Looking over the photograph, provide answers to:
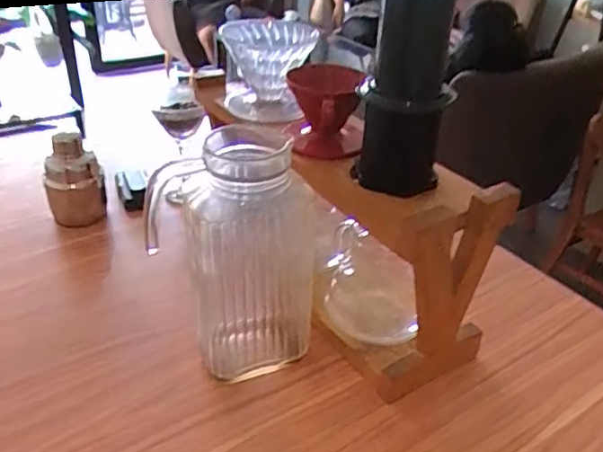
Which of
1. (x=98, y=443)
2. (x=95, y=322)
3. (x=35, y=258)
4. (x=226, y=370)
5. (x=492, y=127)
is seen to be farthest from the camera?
(x=492, y=127)

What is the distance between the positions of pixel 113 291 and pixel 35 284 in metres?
0.104

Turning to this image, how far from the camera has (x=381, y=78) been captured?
50.7 centimetres

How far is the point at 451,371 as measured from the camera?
600 mm

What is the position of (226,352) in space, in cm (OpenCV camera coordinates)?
(-7.7, 13.0, 58.9)

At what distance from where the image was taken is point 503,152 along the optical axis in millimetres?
1762

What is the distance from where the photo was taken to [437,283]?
524mm

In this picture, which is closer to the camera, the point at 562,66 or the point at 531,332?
the point at 531,332

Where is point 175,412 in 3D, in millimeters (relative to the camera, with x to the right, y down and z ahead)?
(-123, 183, 561)

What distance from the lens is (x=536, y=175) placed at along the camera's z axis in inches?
75.93

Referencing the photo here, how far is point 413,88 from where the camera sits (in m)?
0.507

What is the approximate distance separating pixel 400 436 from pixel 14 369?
1.322ft

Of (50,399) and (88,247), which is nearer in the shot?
(50,399)

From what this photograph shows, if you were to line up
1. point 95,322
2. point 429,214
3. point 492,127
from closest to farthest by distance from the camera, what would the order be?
point 429,214 → point 95,322 → point 492,127

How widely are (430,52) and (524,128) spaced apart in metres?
1.382

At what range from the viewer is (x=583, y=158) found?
1895 mm

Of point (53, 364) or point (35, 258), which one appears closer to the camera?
point (53, 364)

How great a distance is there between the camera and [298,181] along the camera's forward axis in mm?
505

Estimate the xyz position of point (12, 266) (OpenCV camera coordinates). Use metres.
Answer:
(-0.375, 0.052, 0.742)

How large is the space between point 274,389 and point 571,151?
168.9 cm

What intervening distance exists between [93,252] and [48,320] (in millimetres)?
118

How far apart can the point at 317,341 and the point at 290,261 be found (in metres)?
0.148

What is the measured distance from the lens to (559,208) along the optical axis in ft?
7.755
